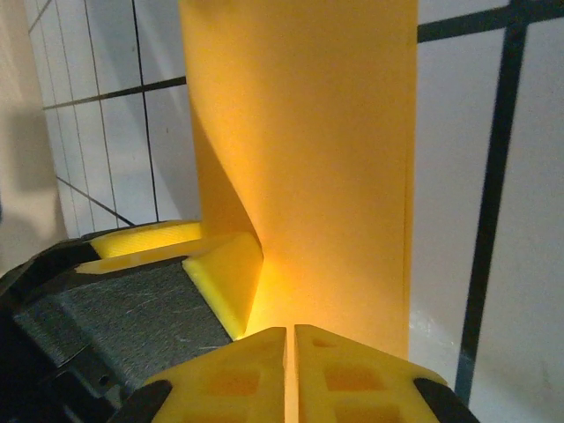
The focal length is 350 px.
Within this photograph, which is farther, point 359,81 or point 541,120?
point 359,81

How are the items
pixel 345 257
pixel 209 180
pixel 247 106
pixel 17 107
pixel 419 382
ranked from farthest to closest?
pixel 17 107, pixel 209 180, pixel 247 106, pixel 345 257, pixel 419 382

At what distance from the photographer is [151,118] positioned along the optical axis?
210 millimetres

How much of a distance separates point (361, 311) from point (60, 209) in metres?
0.647

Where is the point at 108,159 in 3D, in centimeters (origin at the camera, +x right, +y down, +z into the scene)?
(-14.8, -4.8, 29.6)

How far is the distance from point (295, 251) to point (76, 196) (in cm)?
41.1

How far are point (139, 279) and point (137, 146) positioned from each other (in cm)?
16.1

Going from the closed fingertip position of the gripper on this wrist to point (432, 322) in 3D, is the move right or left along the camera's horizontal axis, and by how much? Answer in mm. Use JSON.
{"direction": "right", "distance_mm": 38}

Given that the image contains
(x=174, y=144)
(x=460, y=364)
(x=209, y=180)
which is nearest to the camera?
(x=460, y=364)

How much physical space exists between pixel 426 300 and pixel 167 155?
0.163 meters

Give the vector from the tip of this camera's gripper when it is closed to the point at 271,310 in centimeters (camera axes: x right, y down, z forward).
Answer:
(-0.6, 0.7, 5.7)

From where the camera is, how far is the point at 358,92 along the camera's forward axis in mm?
96

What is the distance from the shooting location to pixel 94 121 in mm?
310

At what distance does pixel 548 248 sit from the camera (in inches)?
2.73

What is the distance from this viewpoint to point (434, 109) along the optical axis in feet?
0.267

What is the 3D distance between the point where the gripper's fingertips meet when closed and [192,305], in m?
0.035

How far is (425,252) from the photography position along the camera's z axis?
9.0 cm

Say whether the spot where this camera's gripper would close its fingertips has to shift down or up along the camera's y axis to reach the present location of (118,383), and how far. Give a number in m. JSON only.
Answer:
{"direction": "down", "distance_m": 0.017}

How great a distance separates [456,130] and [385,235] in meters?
0.033

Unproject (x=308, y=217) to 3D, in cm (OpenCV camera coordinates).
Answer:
(0.9, 0.1, 12.1)

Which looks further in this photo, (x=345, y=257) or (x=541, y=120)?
(x=345, y=257)

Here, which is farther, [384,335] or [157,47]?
[157,47]

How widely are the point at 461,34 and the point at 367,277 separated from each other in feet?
0.221

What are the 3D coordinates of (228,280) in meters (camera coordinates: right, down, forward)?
(-0.018, 0.022, 0.118)

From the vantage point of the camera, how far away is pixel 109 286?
10.0cm

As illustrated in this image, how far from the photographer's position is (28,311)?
0.321 ft

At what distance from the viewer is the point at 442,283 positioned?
0.088 metres
